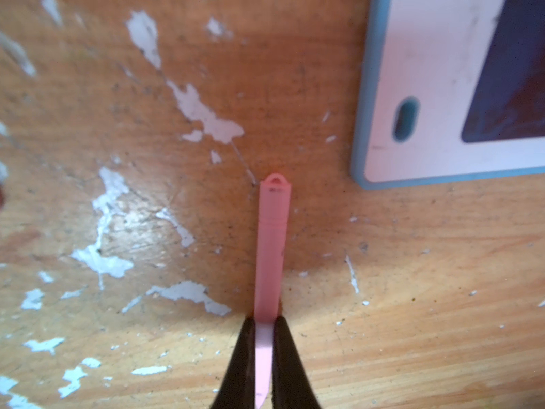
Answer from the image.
How far away does the surface at column 298, row 177 sit from the point where this was shot?
Answer:
Roughly 3 inches from the viewpoint.
Depth to the stylus @ column 272, row 248, please.
Answer:
About 3 inches from the camera.
From where this photo was taken, how far away is the surface at column 521, row 27?
Answer:
Its depth is about 2 inches.
